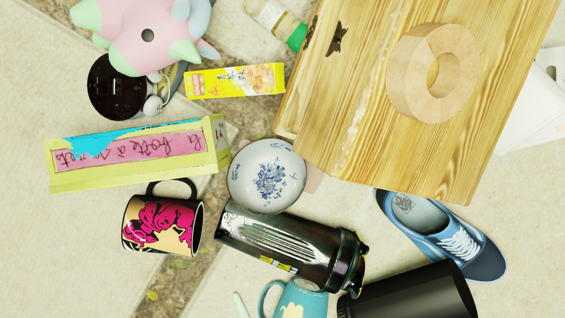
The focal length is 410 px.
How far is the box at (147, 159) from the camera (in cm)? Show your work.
Edges: (48, 169), (228, 141)
Real size across the view ≈ 25.0 cm
Size in pixels = sqrt((228 - 48)^2 + (169 - 141)^2) = 182 px
Depth = focal length * real size / size in pixels = 410 * 25.0 / 182 = 56.3 cm
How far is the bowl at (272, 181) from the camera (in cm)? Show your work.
Edges: (226, 176), (307, 176)
Real size across the view ≈ 11.4 cm
Size in pixels = 307 - 226 = 81 px
Depth = focal length * real size / size in pixels = 410 * 11.4 / 81 = 57.7 cm
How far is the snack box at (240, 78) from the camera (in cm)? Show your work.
Edges: (184, 86), (284, 77)
Real size across the view ≈ 13.6 cm
Size in pixels = sqrt((284 - 184)^2 + (86 - 77)^2) = 100 px
Depth = focal length * real size / size in pixels = 410 * 13.6 / 100 = 55.8 cm
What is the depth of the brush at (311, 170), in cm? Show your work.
Edges: (242, 139), (317, 188)
Real size across the view ≈ 13.6 cm
Size in pixels = sqrt((317 - 242)^2 + (188 - 139)^2) = 90 px
Depth = focal length * real size / size in pixels = 410 * 13.6 / 90 = 62.0 cm
